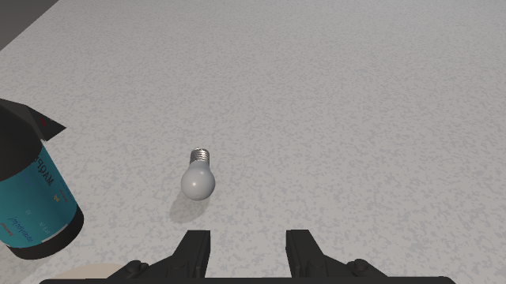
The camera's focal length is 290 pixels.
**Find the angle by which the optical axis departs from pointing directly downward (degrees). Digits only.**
51

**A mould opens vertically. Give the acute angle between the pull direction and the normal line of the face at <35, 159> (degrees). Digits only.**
89

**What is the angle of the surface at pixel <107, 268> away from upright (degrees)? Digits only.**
90

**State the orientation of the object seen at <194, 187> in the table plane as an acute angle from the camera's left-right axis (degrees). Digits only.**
85

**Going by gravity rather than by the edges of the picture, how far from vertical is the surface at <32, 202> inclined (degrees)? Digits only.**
0

